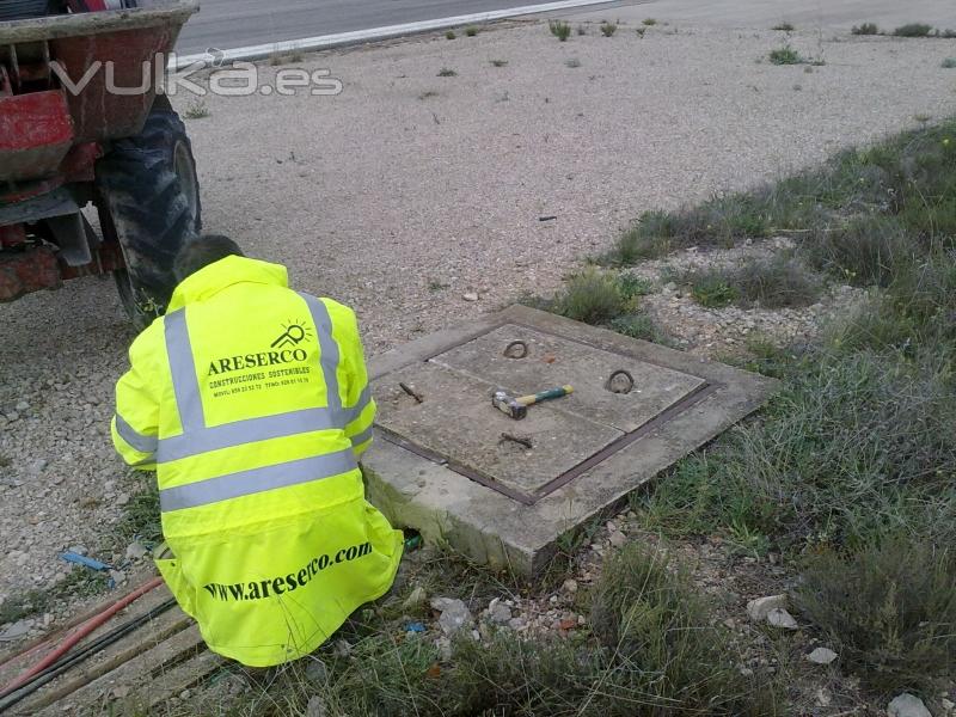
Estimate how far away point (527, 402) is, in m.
3.83
